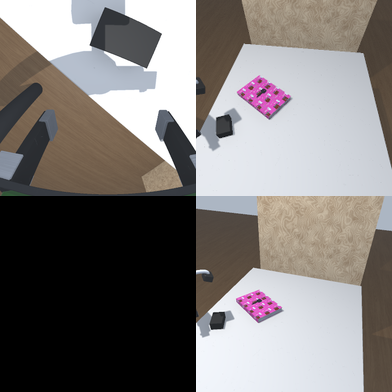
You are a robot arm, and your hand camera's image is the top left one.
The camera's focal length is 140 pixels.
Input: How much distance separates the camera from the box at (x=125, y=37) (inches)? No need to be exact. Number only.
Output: 6
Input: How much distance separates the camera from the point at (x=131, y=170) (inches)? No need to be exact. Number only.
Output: 48
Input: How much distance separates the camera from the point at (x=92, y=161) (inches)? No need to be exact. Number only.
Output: 46
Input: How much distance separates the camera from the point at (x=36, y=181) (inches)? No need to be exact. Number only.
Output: 51
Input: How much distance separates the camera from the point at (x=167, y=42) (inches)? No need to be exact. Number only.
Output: 7
